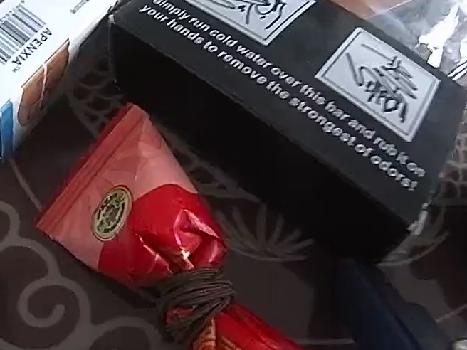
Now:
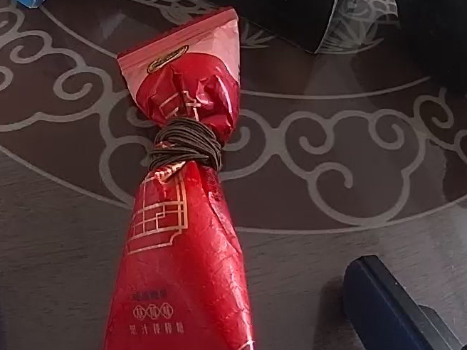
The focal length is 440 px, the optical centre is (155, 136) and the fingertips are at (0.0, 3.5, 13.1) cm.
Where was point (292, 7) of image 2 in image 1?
[347, 221]
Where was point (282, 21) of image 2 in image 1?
[330, 231]
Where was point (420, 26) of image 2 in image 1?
out of view
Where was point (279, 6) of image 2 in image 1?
[330, 214]
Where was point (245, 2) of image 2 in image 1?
[284, 194]
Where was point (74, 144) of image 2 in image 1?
out of view
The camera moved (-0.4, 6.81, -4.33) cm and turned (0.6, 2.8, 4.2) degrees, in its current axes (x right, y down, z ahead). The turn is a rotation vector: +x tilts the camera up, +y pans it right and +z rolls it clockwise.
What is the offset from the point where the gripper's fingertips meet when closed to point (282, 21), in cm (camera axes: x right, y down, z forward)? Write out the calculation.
Match in image 1: (330, 231)
Lens distortion: noticeable, but triangulation still works here
With the camera's turn undone = (330, 231) rotated by (-0.6, -2.8, -4.2) degrees = (312, 222)
Disparity in y = 222 - 21 = 201 px
Pixels from centre = 222 - 136 = 86 px
Depth = (focal length * move down - pixels from centre * move ahead) / disparity = (440 * 6.81 - 86 * (-4.33)) / 201 = (2996.4 - (-372.38)) / 201 = 3368.78 / 201 = 16.8 cm
Right of the camera ≈ 5.1 cm
Down from the camera ≈ -4.7 cm
Offset = (right, down, depth) - fingertips = (5.1, -4.7, 16.8) - (0.0, 3.5, 13.1) = (5.1, -8.2, 3.7) cm
Between the fingers? no
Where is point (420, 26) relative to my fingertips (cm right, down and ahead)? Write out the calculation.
Match in image 1: out of view, so can't triangulate
Depth ≈ 14.7 cm
Right of the camera ≈ 10.5 cm
Down from the camera ≈ -4.4 cm
Offset = (right, down, depth) - fingertips = (10.5, -4.4, 14.7) - (0.0, 3.5, 13.1) = (10.5, -7.9, 1.6) cm
Between the fingers? no
